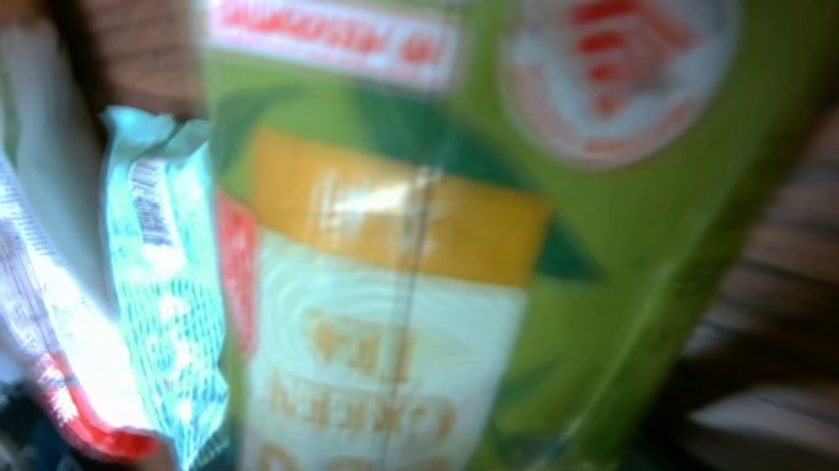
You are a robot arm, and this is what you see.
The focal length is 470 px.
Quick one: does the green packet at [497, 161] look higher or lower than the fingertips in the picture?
higher

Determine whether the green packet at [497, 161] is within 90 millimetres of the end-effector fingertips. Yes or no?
yes

